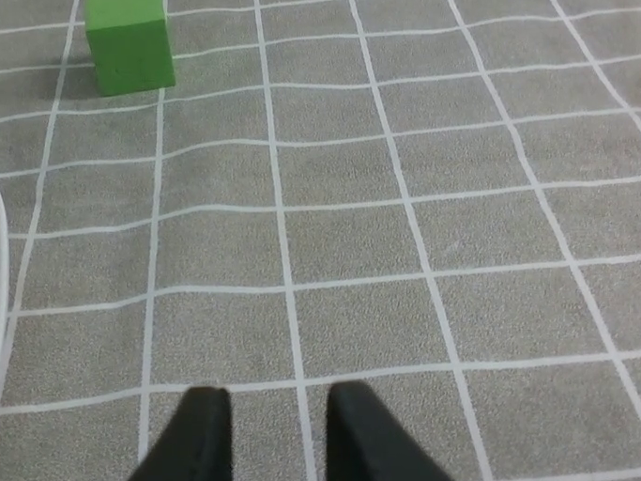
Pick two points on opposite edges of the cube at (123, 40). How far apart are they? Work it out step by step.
Physical size ≈ 3.5 cm
Opposite edges: (89, 46), (167, 33)
Size in the image = √((167 - 89)² + (46 - 33)²) = 79 px
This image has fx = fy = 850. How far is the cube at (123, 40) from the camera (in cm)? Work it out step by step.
Distance from the camera = focal length · physical size / size in the image = 850 · 3.5 / 79 = 37.7 cm
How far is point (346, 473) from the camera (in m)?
0.097
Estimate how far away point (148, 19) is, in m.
0.378
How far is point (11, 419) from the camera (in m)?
0.265
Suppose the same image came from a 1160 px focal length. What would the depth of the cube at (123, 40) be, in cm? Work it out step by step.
Distance from the camera = focal length · physical size / size in the image = 1160 · 3.5 / 79 = 51.4 cm
